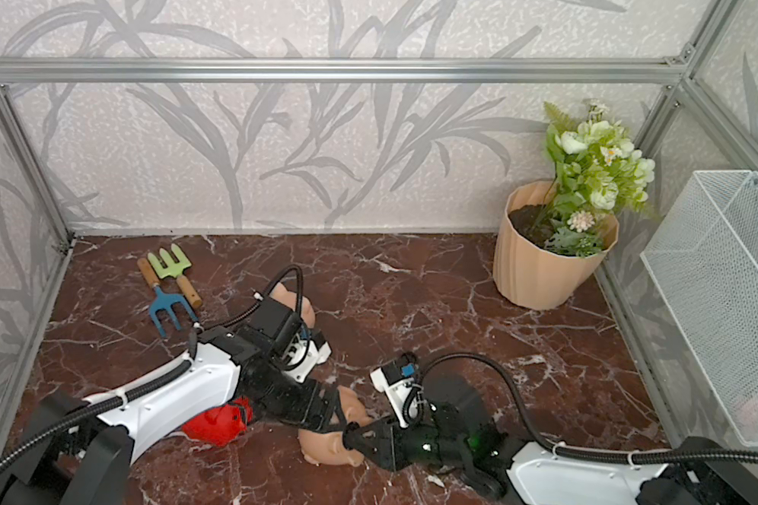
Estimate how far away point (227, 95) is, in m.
1.020
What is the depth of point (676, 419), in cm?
100.4
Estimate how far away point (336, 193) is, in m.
1.199
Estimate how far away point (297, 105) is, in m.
1.035
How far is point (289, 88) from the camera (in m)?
1.012
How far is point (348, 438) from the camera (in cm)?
83.3
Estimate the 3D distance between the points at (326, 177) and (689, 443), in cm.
81.7
